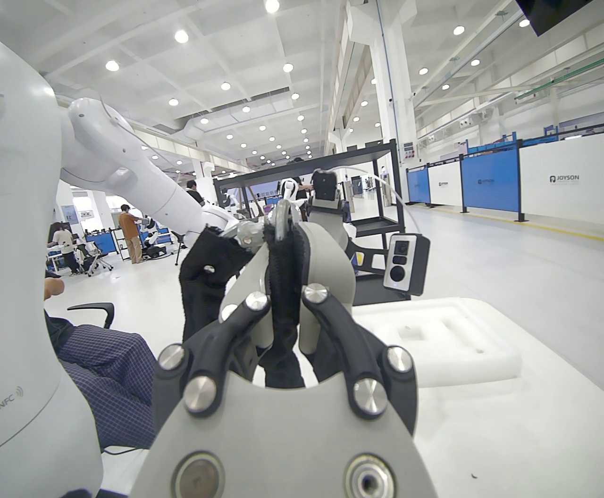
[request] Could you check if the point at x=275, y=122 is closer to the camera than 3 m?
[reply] no
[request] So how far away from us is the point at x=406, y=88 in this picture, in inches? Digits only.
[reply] 157.3
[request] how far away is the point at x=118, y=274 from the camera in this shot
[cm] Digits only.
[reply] 443.9
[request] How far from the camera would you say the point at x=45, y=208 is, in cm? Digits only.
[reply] 25.3
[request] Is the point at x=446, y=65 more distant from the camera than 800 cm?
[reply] no
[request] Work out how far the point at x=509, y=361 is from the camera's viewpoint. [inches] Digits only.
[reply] 12.8
